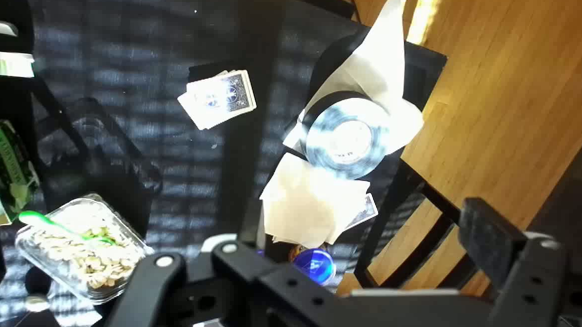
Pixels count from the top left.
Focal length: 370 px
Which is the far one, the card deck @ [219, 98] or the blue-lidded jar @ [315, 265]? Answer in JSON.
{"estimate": "blue-lidded jar"}
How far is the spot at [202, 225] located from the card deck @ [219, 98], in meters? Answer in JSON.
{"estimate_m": 0.249}
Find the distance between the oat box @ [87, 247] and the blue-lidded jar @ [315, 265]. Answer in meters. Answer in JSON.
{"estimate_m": 0.411}
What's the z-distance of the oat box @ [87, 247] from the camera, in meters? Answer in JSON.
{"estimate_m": 0.607}
